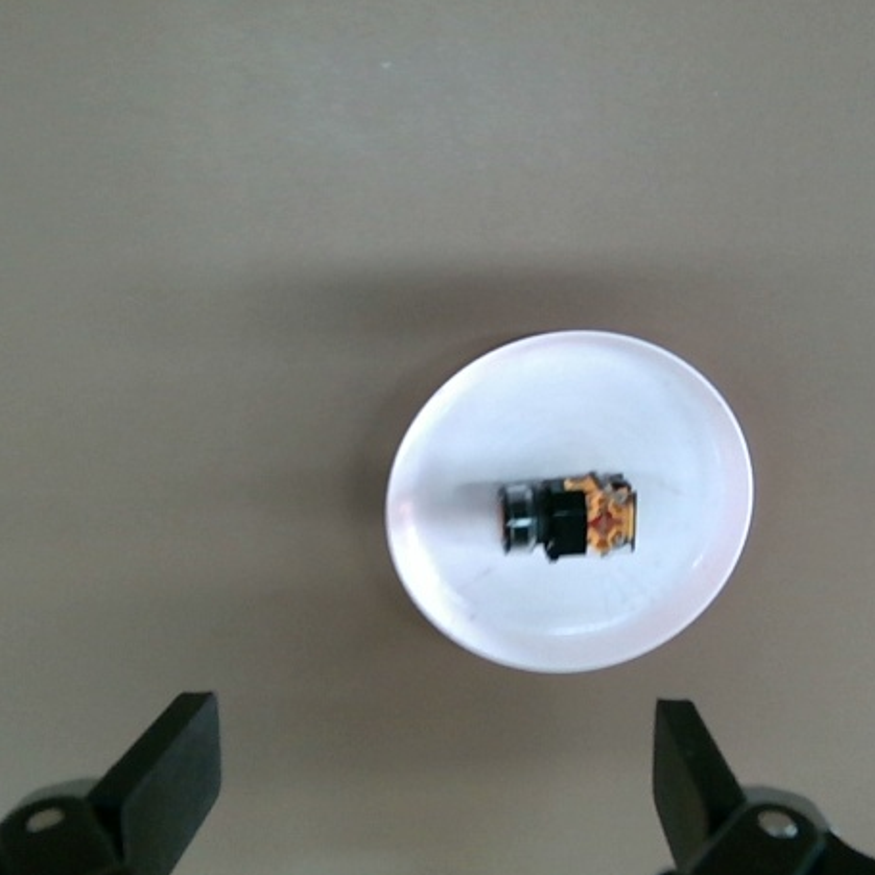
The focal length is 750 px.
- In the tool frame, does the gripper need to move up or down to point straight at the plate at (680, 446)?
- You'd move up.
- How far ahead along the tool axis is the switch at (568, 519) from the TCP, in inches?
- I'd say 7.8 in.
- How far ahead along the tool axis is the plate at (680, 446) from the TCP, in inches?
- I'd say 8.8 in.
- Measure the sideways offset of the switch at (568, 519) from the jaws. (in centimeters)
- It comes to 5.0 cm right.
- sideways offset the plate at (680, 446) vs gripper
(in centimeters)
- Looks like 11.0 cm right.
